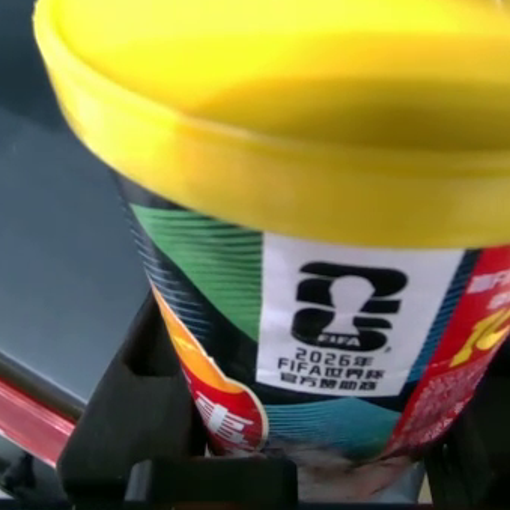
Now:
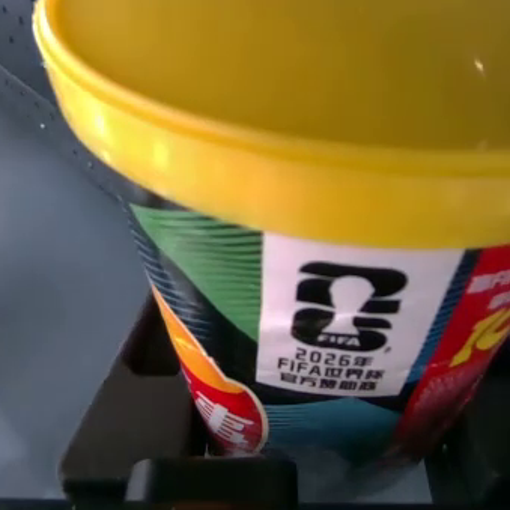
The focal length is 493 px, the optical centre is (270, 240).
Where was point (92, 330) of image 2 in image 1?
out of view
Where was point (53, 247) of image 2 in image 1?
out of view
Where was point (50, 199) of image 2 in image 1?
out of view
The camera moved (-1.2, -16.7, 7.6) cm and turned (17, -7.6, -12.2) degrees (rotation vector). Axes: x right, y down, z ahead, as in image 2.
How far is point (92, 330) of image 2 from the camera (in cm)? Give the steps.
In image 1: out of view, so can't triangulate
Depth ≈ 35.5 cm
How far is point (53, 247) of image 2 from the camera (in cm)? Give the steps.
In image 1: out of view, so can't triangulate
Depth ≈ 40.8 cm
